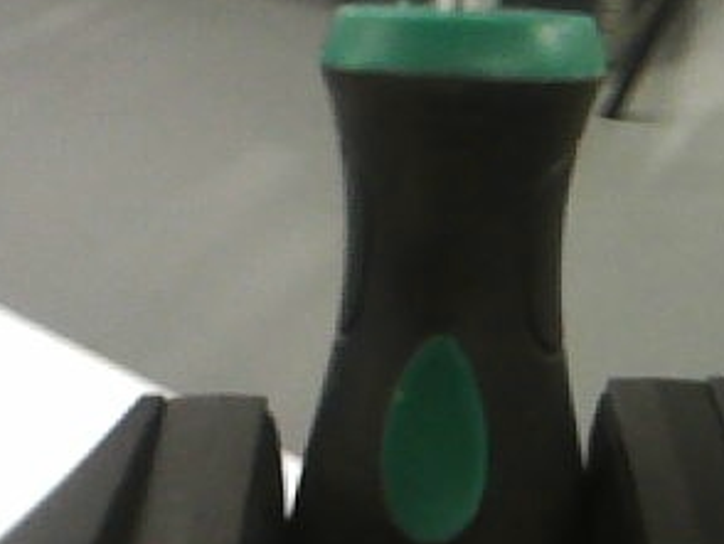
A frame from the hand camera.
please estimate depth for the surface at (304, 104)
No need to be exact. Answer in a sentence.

The surface at (304, 104) appears at a camera distance of 2.6 m.

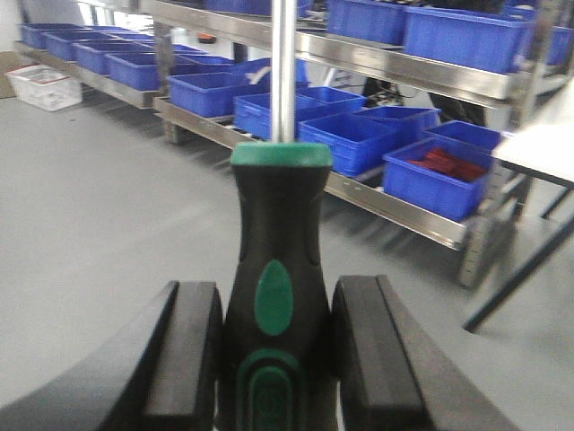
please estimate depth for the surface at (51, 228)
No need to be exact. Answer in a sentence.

The surface at (51, 228) appears at a camera distance of 2.1 m.

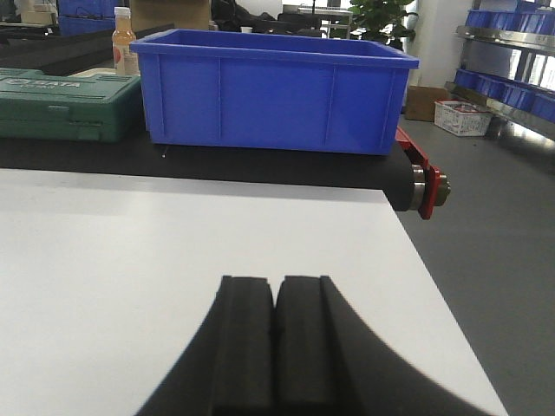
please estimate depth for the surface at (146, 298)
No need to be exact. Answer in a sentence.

The surface at (146, 298) appears at a camera distance of 0.4 m.

